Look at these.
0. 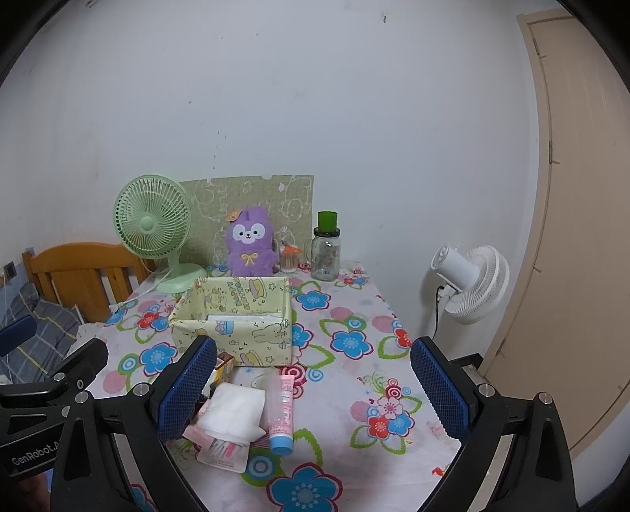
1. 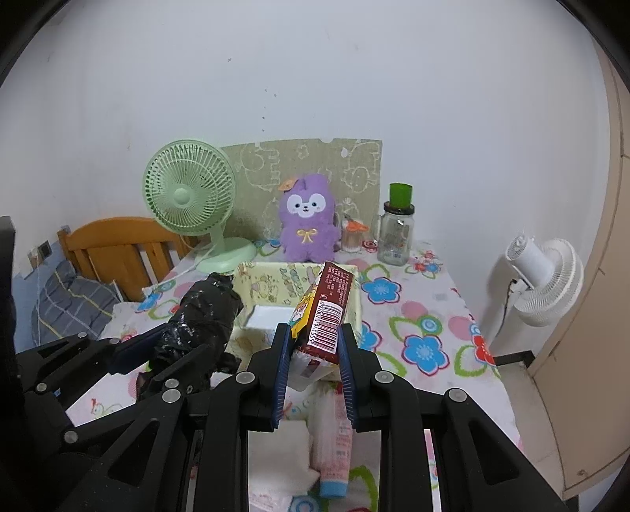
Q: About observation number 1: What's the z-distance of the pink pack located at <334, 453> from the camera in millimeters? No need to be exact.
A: approximately 203 millimetres
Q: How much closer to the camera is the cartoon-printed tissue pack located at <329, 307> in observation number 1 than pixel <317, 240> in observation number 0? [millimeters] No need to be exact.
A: 522 millimetres
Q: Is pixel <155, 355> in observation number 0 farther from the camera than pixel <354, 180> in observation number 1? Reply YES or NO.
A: NO
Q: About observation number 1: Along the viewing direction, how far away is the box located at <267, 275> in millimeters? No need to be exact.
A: approximately 404 millimetres
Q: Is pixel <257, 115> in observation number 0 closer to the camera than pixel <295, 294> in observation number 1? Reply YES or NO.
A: NO
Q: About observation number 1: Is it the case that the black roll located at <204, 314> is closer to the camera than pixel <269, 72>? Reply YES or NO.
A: YES
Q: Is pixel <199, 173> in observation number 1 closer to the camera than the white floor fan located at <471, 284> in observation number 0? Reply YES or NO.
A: YES
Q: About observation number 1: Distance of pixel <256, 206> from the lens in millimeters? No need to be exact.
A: approximately 668 millimetres
